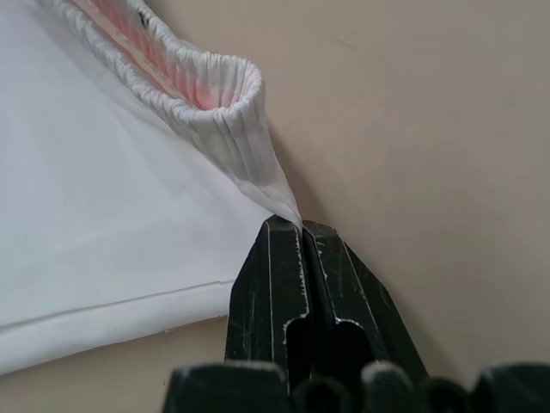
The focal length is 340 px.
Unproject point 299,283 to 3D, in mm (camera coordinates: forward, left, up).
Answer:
(64, -5, -15)

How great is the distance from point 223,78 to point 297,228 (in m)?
0.041

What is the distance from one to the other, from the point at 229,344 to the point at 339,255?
1.14 inches

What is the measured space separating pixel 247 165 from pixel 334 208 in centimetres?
5.5

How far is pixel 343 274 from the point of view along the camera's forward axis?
0.067 m

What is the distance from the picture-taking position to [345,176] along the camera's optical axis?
129 millimetres

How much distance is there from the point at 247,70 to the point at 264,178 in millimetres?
25

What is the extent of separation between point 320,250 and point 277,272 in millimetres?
12

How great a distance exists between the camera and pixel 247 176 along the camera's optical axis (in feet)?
0.264

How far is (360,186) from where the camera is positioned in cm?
12.7

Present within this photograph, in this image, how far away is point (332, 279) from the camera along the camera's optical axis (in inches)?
2.56

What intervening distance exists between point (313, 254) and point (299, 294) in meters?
0.013

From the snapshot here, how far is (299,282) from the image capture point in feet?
0.210

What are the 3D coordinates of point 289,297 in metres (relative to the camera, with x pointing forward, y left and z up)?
(0.061, -0.003, -0.017)

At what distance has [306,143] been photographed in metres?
0.136

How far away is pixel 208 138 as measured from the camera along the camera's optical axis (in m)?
0.076

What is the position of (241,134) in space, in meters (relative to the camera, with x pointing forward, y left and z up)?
(0.074, 0.007, 0.015)

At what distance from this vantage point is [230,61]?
7.9cm
